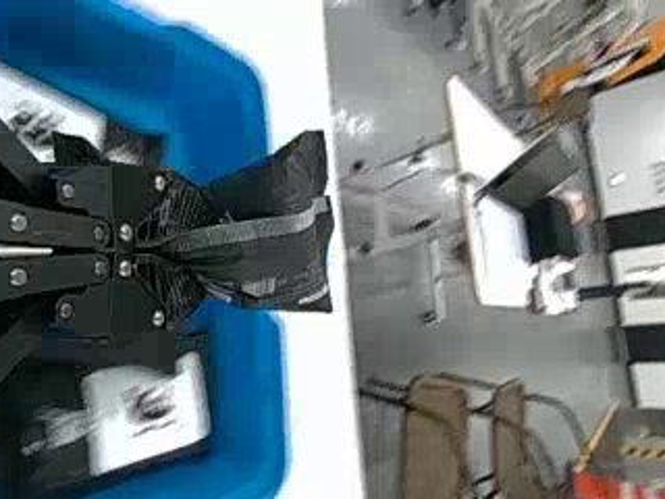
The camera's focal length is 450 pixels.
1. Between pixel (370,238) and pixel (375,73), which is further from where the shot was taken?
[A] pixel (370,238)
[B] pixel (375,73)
[B] pixel (375,73)
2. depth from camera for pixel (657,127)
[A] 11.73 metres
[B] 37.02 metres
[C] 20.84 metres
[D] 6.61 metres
[D] 6.61 metres
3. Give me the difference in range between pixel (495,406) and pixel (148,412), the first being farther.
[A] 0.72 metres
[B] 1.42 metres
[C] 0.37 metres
[B] 1.42 metres
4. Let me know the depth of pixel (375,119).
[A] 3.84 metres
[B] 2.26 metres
[B] 2.26 metres
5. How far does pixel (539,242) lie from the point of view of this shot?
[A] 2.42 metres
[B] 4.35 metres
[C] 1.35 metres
[C] 1.35 metres
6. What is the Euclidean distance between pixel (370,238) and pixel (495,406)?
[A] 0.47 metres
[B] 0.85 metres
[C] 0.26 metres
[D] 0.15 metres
[B] 0.85 metres
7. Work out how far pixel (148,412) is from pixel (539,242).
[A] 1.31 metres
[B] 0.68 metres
[A] 1.31 metres
